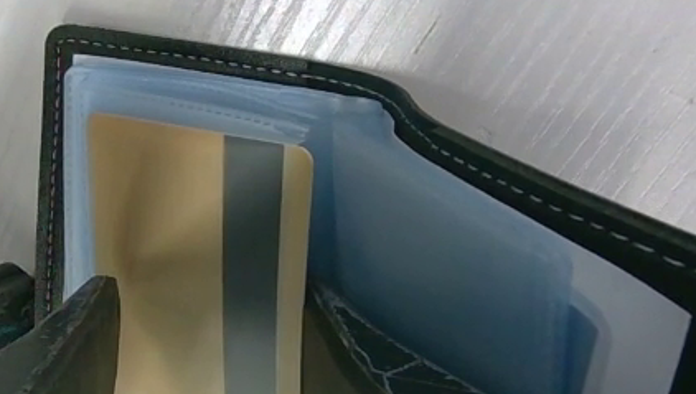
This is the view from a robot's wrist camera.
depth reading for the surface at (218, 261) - 140 mm
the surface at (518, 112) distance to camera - 139 mm
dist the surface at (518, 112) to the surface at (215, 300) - 68 mm
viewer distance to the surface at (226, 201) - 136 mm
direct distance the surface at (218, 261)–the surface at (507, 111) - 61 mm
